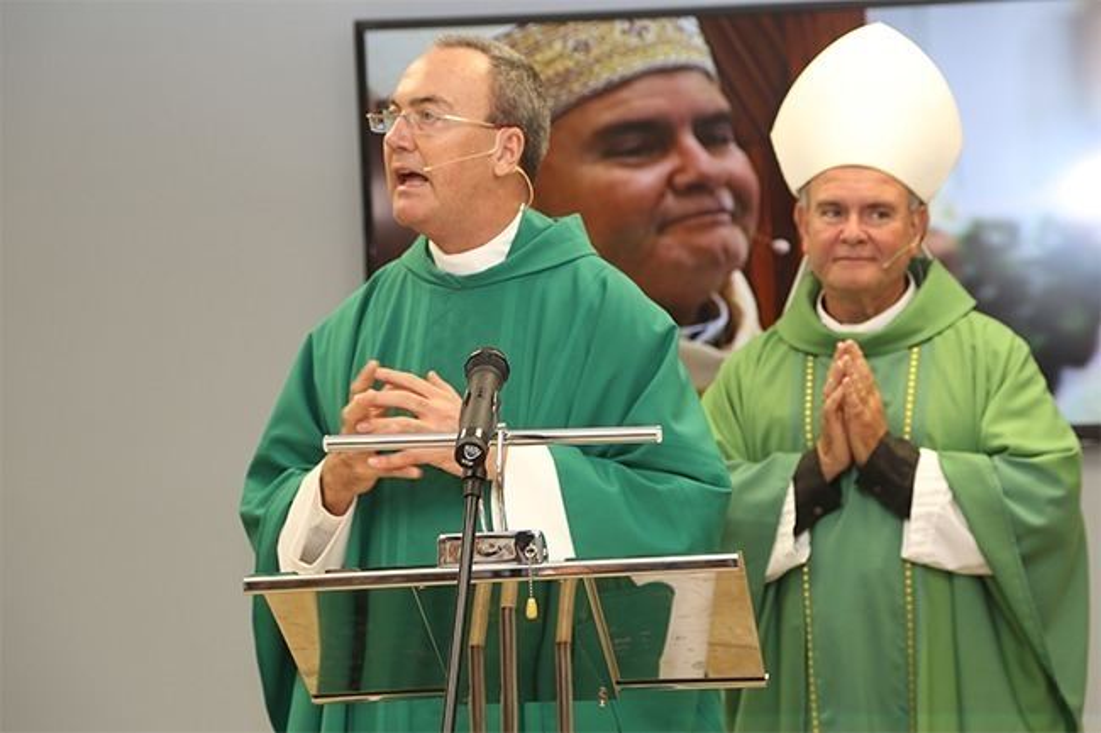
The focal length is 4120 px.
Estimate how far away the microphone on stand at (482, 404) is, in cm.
566.8
